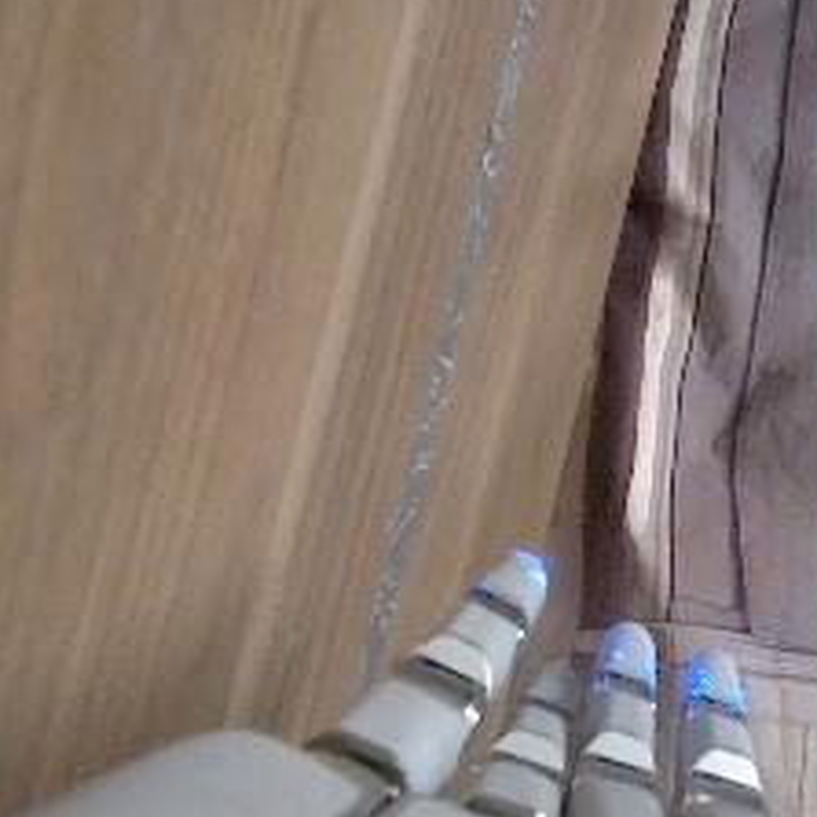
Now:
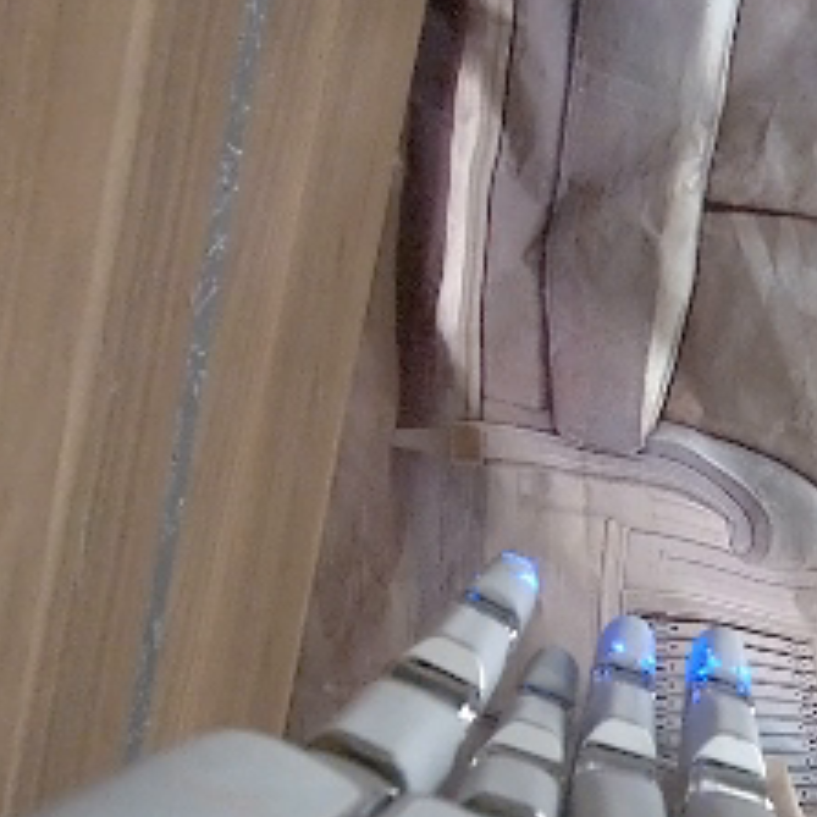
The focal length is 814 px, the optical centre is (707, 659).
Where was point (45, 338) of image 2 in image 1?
[215, 599]
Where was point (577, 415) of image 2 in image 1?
[770, 611]
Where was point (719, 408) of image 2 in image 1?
out of view
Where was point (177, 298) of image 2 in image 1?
[372, 527]
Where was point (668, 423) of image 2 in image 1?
out of view
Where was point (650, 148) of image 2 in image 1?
out of view
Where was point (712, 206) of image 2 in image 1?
out of view
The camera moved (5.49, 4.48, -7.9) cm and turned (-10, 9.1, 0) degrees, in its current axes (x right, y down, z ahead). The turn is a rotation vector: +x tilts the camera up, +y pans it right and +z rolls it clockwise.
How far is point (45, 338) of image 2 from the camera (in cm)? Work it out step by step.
Match in image 1: (215, 599)
Lens distortion: small, but non-square pixels can throw off triangulation
Depth by eye ≈ 24.5 cm
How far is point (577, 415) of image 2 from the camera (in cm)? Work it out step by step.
Match in image 1: (770, 611)
Lens distortion: small, but non-square pixels can throw off triangulation
Depth by eye ≈ 61.5 cm
